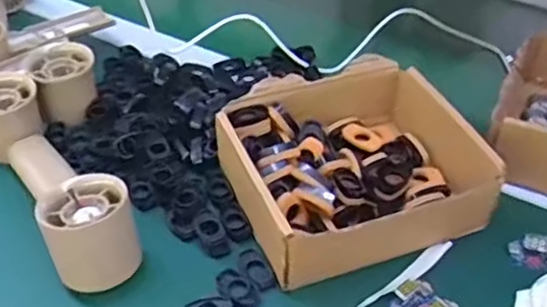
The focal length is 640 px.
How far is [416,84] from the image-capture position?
51.5 centimetres

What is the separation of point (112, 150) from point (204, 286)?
0.148 metres

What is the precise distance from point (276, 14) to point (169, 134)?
0.915m

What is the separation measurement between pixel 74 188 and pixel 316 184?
6.48 inches

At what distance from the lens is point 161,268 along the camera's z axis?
43.8 centimetres

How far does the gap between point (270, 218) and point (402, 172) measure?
0.126m

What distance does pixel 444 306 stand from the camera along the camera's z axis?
40.8 centimetres

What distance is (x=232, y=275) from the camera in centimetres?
42.8

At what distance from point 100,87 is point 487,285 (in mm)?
369

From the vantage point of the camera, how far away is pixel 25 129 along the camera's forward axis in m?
0.506

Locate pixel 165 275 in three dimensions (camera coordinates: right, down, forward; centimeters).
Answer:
(-7.4, 8.3, 43.4)

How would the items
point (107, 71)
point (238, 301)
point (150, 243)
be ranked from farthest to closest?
point (107, 71) > point (150, 243) > point (238, 301)

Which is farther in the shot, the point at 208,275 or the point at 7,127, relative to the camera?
the point at 7,127

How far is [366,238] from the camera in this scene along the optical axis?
16.00 inches

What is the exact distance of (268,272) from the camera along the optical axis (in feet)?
1.408

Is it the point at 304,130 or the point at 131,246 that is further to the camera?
the point at 304,130

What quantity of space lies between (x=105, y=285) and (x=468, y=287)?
0.238m

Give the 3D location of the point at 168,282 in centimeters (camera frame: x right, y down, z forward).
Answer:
(-7.1, 8.7, 42.9)

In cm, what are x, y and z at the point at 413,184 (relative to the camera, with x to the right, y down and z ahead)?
(10.4, 2.3, 47.5)

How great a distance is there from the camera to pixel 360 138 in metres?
0.511

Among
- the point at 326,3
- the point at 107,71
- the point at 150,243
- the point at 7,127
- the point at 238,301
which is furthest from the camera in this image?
the point at 326,3

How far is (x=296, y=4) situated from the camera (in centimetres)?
132.9
